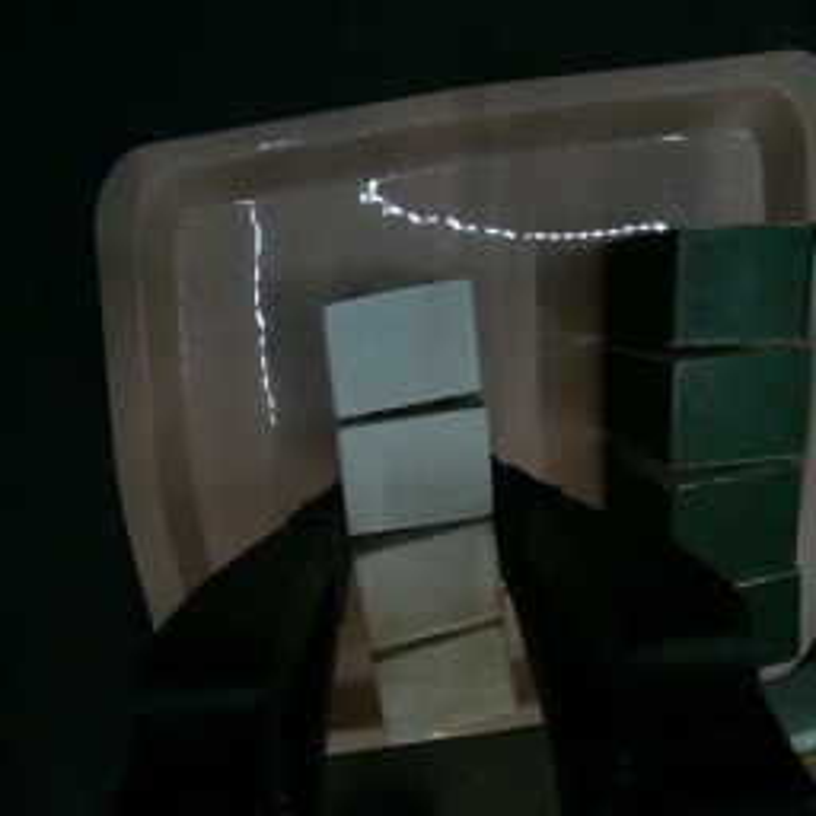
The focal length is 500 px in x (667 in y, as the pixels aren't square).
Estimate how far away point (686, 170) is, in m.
0.142
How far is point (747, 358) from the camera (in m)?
0.116
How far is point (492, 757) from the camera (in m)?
0.171
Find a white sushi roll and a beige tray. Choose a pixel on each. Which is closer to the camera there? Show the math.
White sushi roll: pixel (409, 431), depth ≈ 11.4 cm
Beige tray: pixel (192, 352), depth ≈ 14.8 cm
Compare the depths: 11.4 < 14.8
Closer: white sushi roll
